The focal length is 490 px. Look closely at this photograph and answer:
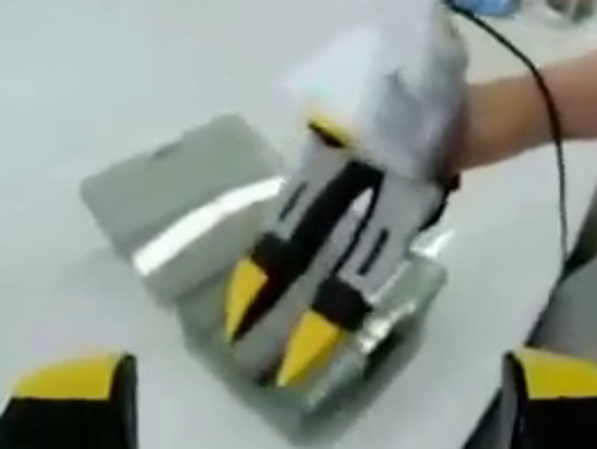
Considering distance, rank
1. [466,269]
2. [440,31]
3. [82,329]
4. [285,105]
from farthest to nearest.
[285,105] > [466,269] > [82,329] > [440,31]

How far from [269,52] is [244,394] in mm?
542

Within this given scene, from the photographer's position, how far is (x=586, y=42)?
100.6 cm

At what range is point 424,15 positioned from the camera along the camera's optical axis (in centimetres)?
18.5

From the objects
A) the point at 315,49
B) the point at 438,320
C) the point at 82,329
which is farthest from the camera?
the point at 315,49

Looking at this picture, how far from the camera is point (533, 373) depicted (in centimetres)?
9.5

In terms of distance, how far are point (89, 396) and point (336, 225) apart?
21.2 centimetres

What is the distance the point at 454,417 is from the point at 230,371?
0.526 feet

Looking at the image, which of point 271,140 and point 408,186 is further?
point 271,140

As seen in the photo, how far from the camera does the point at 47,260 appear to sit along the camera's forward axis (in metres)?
0.377

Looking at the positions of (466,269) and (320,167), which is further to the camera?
(466,269)

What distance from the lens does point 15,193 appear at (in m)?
0.426

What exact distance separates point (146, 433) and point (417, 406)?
18.3cm

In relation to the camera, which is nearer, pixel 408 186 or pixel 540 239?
pixel 408 186

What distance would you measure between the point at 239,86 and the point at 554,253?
1.425ft

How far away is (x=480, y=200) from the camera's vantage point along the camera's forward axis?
502mm

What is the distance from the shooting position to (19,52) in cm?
64.0

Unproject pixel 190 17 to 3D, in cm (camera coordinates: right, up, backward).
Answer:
(-19.1, 35.6, -79.0)

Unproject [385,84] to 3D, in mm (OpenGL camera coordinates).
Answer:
(36, 58, -196)

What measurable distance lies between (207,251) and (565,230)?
36.1 cm

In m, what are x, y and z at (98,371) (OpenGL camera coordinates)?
(-0.043, -0.033, -0.097)

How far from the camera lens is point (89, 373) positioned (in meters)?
0.096

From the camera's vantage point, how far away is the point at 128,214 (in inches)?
13.76
